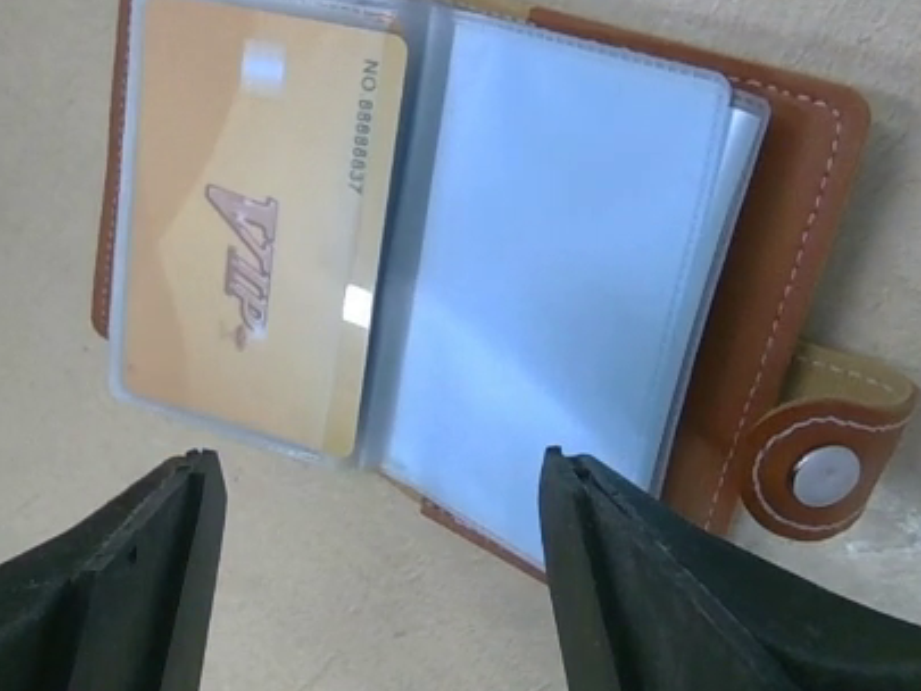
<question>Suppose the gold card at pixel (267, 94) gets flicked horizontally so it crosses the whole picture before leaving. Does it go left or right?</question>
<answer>Right</answer>
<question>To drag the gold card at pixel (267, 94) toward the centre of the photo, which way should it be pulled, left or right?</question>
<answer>Right</answer>
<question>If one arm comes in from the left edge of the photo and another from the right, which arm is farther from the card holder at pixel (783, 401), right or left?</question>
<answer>Left</answer>
